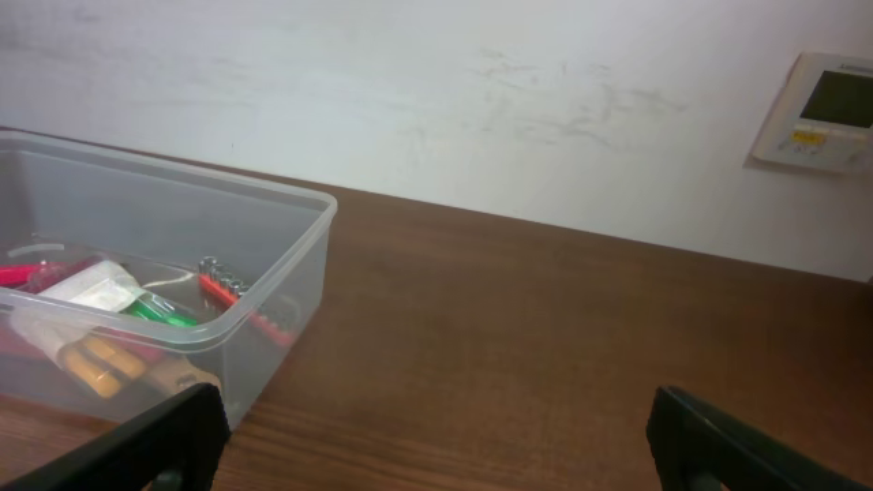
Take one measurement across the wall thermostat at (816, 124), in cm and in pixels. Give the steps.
Real size ≈ 12.9 cm
Edges: (810, 166), (827, 54)
Size in the image = √((827 − 810)² + (166 − 54)²) = 113 px
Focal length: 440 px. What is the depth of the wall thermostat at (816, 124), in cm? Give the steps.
Distance from the camera = focal length × real size / size in the image = 440 × 12.9 / 113 = 50.2 cm
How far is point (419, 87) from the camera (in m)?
0.57
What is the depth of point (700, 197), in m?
0.58
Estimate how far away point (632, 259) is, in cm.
57.0
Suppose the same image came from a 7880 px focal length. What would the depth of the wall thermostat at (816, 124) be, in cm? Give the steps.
Distance from the camera = focal length × real size / size in the image = 7880 × 12.9 / 113 = 899.6 cm
